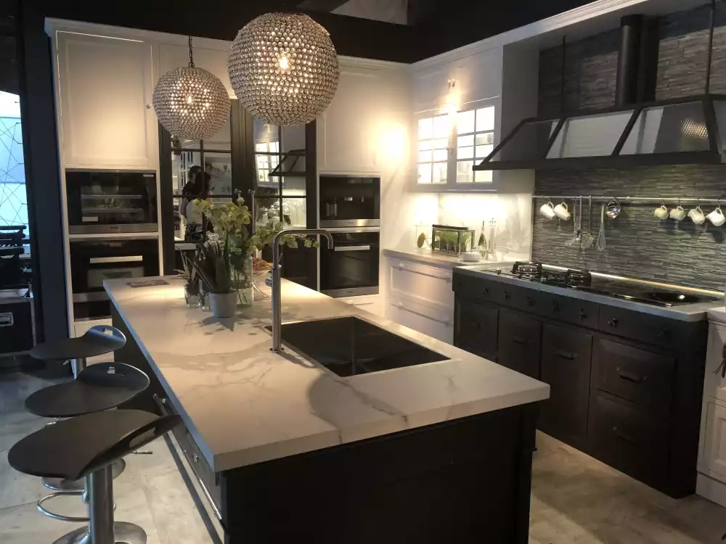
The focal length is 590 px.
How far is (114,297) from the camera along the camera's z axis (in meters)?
3.11

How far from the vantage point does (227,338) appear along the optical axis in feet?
7.48

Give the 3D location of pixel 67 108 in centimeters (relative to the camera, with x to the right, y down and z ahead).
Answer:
(-199, -110, 398)

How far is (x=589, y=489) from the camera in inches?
116

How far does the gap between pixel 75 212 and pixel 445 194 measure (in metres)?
2.94

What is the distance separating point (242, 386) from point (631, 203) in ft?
9.51

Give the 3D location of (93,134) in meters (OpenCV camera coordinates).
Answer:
(-1.86, -0.95, 4.07)

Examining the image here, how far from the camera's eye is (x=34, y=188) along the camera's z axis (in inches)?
168

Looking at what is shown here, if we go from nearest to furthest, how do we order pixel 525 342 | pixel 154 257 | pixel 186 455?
1. pixel 186 455
2. pixel 525 342
3. pixel 154 257

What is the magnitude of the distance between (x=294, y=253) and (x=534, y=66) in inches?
93.4

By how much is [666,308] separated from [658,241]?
893 millimetres

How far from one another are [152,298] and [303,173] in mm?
2150

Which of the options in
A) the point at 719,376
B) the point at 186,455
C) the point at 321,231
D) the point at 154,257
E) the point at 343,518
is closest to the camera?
the point at 343,518

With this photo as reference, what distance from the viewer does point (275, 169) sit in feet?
15.6

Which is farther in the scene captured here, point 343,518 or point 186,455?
point 186,455

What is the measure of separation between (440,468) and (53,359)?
6.31 ft

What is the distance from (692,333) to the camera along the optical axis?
2.71m

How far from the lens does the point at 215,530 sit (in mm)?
1467

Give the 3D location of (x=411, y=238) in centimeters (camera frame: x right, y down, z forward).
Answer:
(45, -30, 545)

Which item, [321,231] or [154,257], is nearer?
[321,231]

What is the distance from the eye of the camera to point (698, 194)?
3.27 m

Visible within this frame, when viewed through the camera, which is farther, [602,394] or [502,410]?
[602,394]

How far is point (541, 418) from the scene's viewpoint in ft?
11.9
